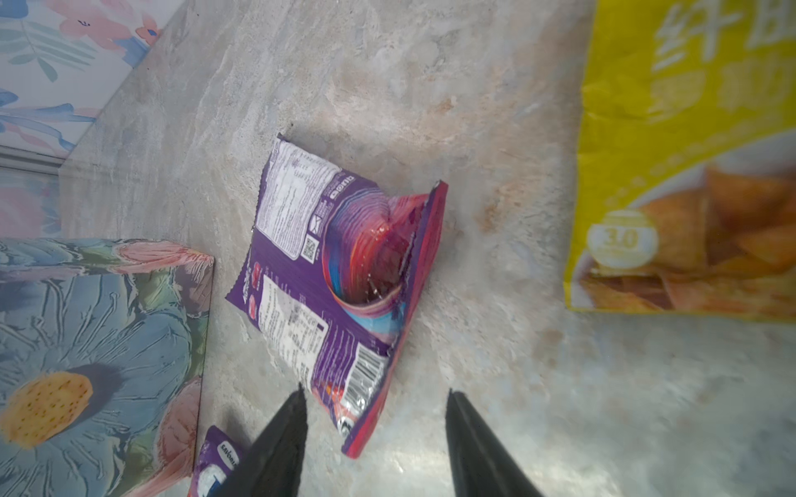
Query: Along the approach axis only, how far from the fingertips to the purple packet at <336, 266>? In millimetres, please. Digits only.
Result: 59
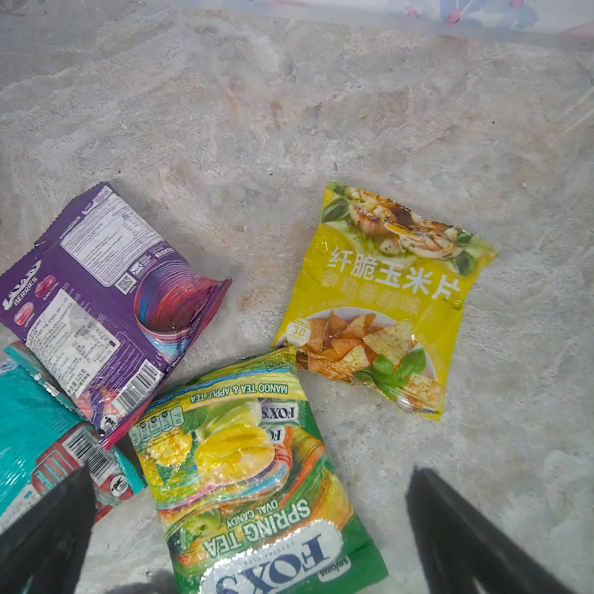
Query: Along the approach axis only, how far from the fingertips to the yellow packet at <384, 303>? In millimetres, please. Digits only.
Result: 142
